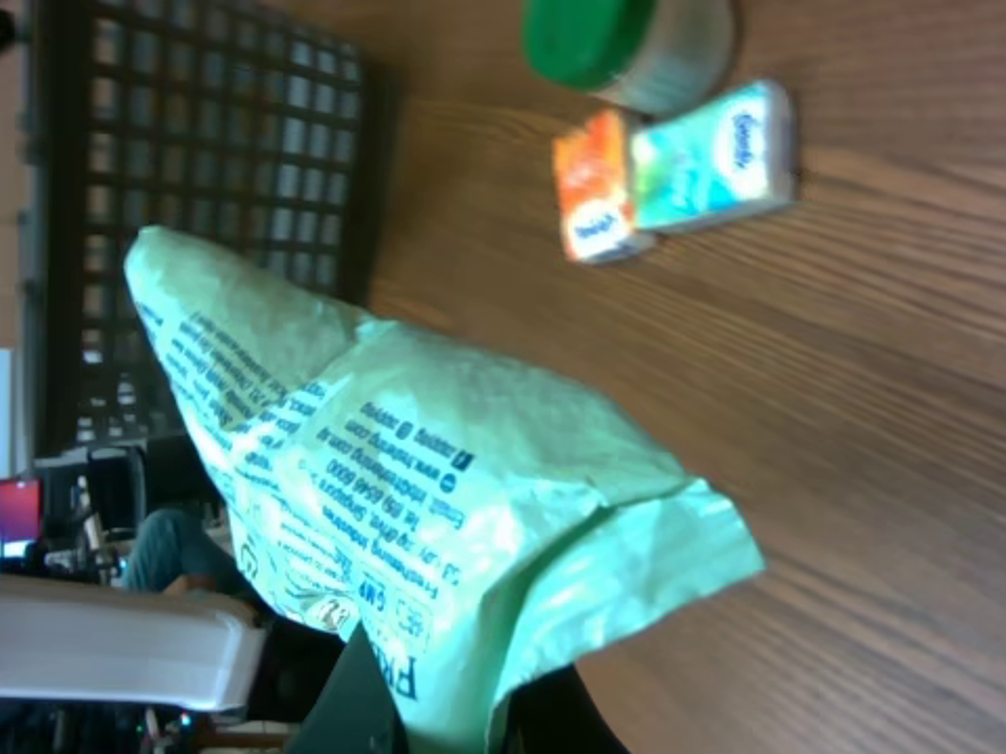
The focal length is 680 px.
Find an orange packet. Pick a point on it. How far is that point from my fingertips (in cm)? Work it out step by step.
Where the fingertips would meet: at (477, 623), depth ≈ 9.5 cm
Orange packet: at (602, 239), depth ≈ 36.6 cm
Ahead = object depth - fingertip depth = 36.6 - 9.5 = 27.1 cm
Right of the fingertips ≈ 6.7 cm
Down from the fingertips ≈ -10.7 cm
Total distance = √(ahead² + right² + down²) = √(27.1² + 6.7² + (-10.7)²) = 29.9 cm
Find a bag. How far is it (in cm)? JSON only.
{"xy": [464, 512], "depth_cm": 7.1}
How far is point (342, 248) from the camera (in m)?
0.622
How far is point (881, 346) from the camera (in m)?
0.276
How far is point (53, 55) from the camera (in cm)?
42.8
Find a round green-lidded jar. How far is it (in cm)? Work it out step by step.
Pixel: (631, 51)
Edge pixels: (529, 57), (730, 57)
Size in pixels = 730 - 529 = 201 px
Physical size ≈ 9.6 cm
Distance from the camera = focal length × physical size / size in pixels = 680 × 9.6 / 201 = 32.5 cm
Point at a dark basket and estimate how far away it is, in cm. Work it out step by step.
Pixel: (206, 118)
Edge pixels: (25, 225), (373, 233)
Size in pixels = √((373 - 25)² + (233 - 225)²) = 348 px
Physical size ≈ 27.7 cm
Distance from the camera = focal length × physical size / size in pixels = 680 × 27.7 / 348 = 54.1 cm
